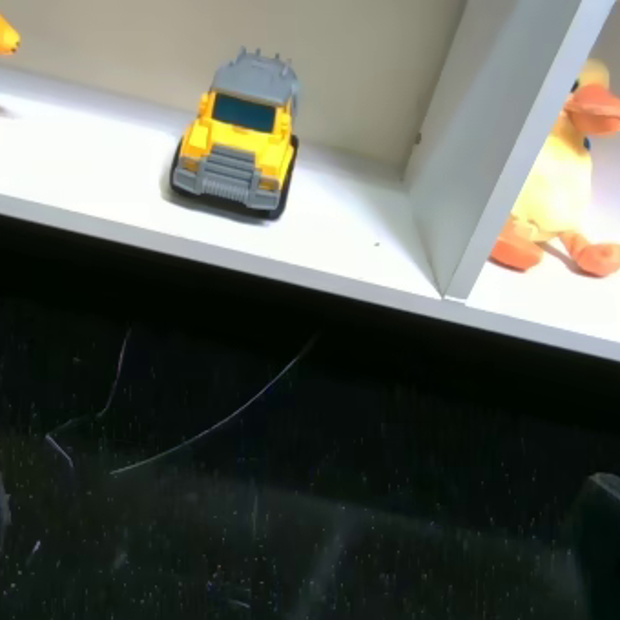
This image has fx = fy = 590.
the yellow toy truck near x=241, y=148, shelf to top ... 7.2 cm
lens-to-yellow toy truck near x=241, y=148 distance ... 29.3 cm
